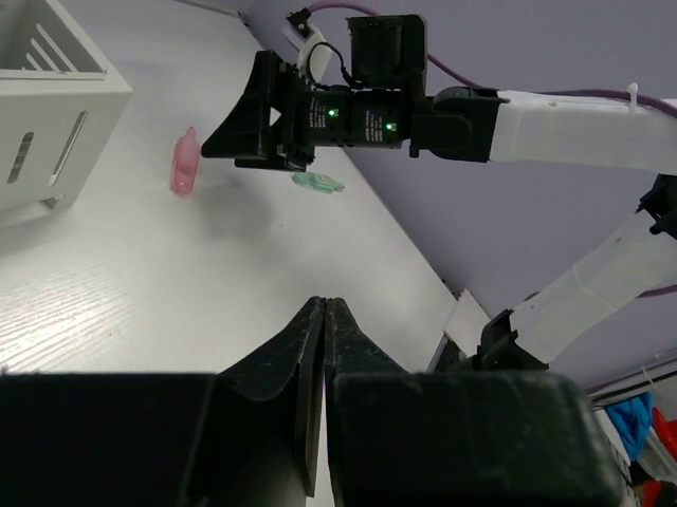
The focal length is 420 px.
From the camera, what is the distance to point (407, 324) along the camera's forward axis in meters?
0.62

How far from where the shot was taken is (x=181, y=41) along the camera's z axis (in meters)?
0.61

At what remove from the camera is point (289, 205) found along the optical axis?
1.871 feet

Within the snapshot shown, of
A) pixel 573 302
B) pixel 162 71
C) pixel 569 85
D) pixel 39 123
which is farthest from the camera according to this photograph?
pixel 569 85

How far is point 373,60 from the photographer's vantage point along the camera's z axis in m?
0.36

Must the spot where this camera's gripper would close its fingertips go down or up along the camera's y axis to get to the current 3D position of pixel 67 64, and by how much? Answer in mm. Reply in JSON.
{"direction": "up", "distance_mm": 149}

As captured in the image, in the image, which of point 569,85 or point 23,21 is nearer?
point 23,21

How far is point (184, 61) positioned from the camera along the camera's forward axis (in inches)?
22.99

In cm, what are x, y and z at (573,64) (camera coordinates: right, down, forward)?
(36.7, -30.7, 64.6)

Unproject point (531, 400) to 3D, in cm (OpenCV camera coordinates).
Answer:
(1.5, 1.1, 3.3)

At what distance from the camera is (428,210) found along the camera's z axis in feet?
2.70

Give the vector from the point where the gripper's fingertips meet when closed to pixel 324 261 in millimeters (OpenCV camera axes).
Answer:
(-17, -14, 408)

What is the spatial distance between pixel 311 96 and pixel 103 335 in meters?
0.28

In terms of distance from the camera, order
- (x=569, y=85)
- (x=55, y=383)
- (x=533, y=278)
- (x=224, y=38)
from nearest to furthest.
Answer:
(x=55, y=383) → (x=569, y=85) → (x=224, y=38) → (x=533, y=278)

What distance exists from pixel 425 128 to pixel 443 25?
0.45 metres

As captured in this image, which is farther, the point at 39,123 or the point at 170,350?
the point at 170,350

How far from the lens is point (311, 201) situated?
0.62 m

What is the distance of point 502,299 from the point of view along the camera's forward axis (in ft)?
2.68

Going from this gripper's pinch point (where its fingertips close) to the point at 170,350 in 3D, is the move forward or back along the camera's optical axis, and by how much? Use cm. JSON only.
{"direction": "forward", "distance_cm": 19.0}

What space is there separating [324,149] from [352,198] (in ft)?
0.35

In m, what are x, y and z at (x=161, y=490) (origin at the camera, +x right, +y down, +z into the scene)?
(-0.013, 0.016, 0.029)

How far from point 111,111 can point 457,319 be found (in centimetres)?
62.1

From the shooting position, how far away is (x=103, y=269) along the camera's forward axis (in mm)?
335

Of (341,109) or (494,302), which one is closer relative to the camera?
(341,109)

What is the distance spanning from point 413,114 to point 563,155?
0.459 feet

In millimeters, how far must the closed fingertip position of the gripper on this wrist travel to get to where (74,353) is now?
234

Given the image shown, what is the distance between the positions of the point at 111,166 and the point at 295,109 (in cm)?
18.6
